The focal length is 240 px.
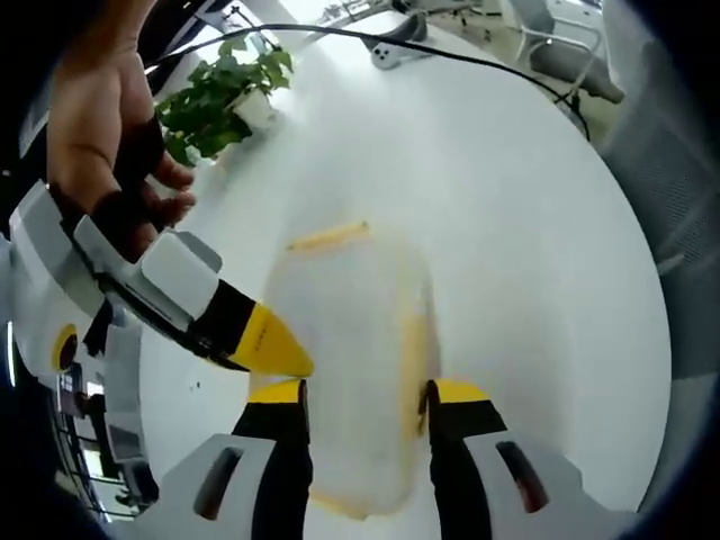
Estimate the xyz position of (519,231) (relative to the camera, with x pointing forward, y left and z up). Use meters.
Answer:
(0.166, -0.126, 0.033)

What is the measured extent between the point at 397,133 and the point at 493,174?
5.51 inches

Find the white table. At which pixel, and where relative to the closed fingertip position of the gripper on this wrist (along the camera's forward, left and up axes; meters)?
[529,224], offset (0.038, -0.139, 0.089)

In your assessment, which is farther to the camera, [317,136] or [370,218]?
[317,136]

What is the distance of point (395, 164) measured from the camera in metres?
0.249

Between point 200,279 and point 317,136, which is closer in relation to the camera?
point 200,279

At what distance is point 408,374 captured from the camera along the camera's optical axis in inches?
6.62

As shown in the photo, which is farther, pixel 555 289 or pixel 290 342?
pixel 555 289

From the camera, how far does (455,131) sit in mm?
229

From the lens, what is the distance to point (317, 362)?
206 mm

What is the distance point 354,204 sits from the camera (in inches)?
9.99

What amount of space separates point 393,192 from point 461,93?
0.201 metres

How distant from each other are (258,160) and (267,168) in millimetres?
73

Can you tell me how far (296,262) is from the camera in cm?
26.3

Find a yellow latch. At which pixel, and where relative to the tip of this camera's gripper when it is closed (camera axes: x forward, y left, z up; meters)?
(327, 236), offset (0.129, 0.038, 0.087)

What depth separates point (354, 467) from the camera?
15.3 centimetres

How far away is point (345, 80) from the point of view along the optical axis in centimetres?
41.8

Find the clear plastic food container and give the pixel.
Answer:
(356, 371)

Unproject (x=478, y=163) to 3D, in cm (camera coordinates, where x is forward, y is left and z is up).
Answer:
(20.3, -11.3, 10.7)

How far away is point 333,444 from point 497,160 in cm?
31.0
